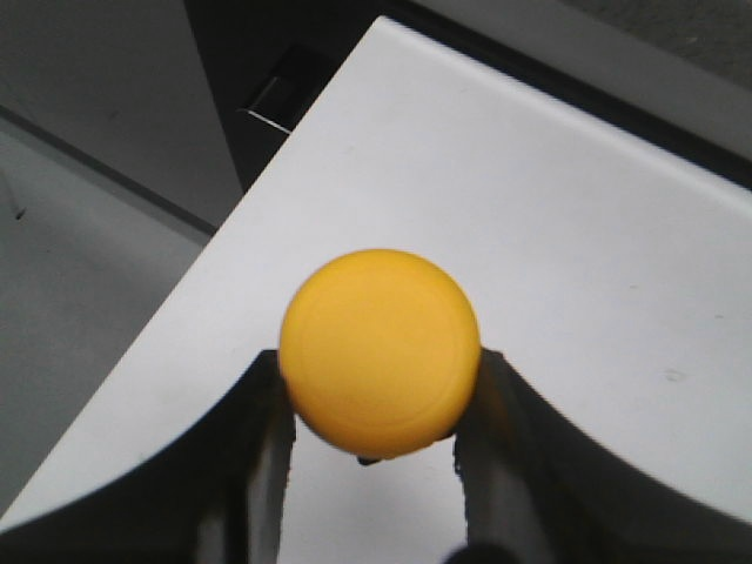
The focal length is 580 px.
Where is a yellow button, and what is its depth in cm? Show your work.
Pixel: (380, 341)
Opposite edges: (346, 255), (416, 450)
Apparent span = sqrt((416 - 346)^2 + (450 - 255)^2) = 207 px
Real span: about 4.2 cm
Depth = focal length * real span / apparent span = 580 * 4.2 / 207 = 11.8 cm
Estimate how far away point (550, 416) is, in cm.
8.6
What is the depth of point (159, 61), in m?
0.59
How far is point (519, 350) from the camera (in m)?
0.28
